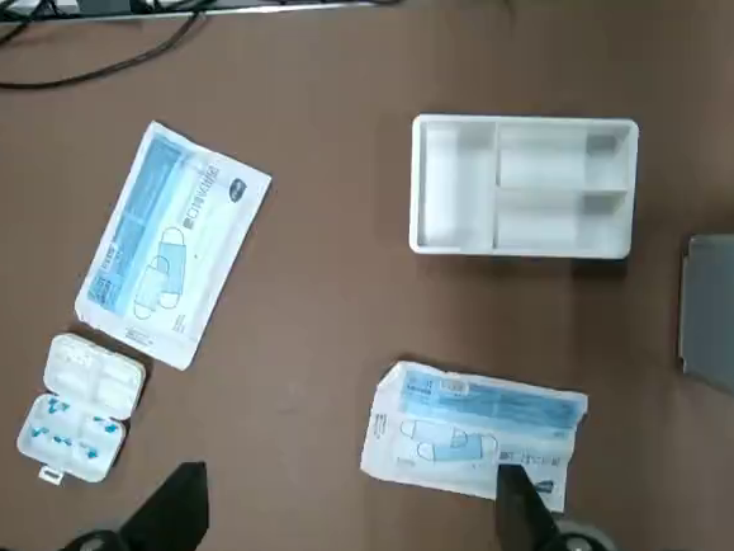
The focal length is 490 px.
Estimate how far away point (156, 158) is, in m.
0.55
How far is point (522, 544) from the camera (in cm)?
11.0
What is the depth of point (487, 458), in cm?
57.1
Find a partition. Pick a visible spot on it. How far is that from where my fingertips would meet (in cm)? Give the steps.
Where the fingertips would meet: at (355, 471), depth ~ 15.6 cm
Partition: at (522, 187), depth ~ 54.8 cm
Ahead = object depth - fingertip depth = 54.8 - 15.6 = 39.2 cm
Right of the fingertips ~ 16.6 cm
Down from the fingertips ~ -18.9 cm
Distance = sqrt(ahead**2 + right**2 + down**2) = sqrt(39.2**2 + 16.6**2 + (-18.9)**2) = 46.6 cm
